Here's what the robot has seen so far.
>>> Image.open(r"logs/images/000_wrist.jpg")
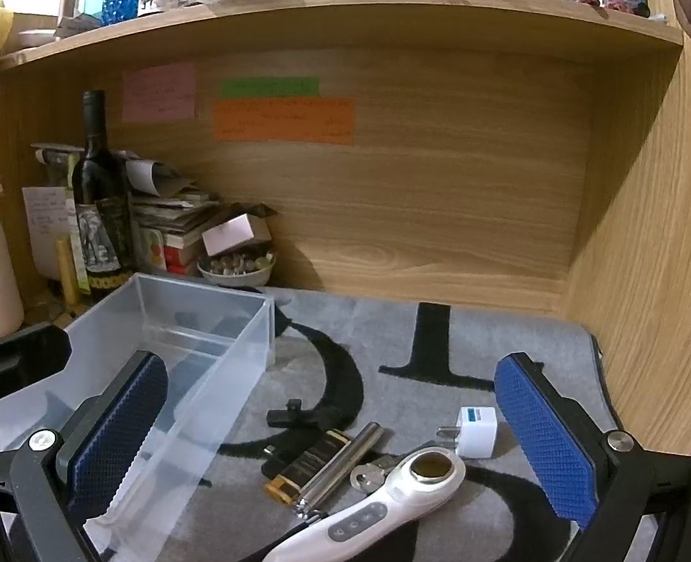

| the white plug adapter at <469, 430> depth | 277 millimeters |
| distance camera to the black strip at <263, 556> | 203 millimeters |
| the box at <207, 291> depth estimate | 372 millimeters |
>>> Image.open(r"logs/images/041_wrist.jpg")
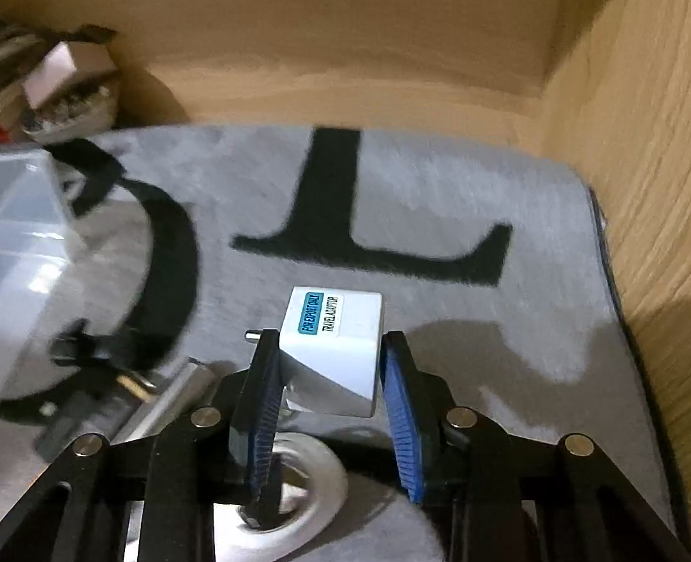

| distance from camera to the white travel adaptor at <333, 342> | 111 millimeters |
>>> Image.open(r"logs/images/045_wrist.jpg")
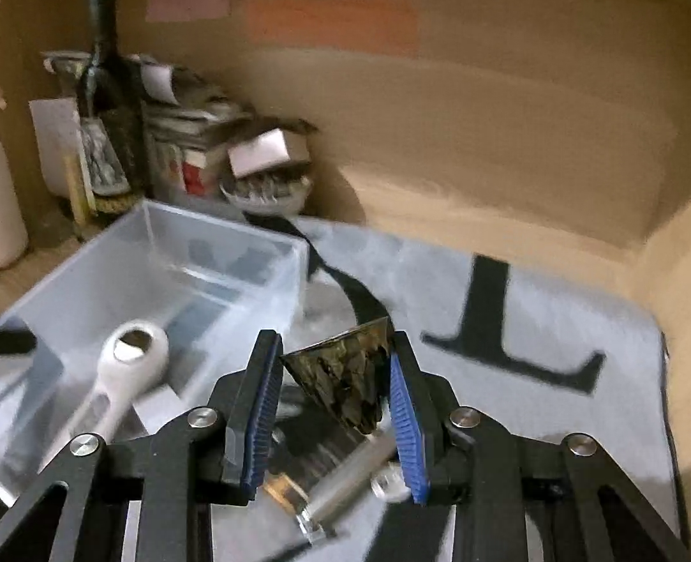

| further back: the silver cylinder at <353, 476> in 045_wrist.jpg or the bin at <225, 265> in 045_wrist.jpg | the bin |
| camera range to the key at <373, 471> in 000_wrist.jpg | 273 millimeters |
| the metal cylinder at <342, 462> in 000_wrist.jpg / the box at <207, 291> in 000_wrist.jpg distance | 208 millimeters |
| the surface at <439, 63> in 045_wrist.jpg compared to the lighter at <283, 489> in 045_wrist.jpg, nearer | the lighter at <283, 489> in 045_wrist.jpg |
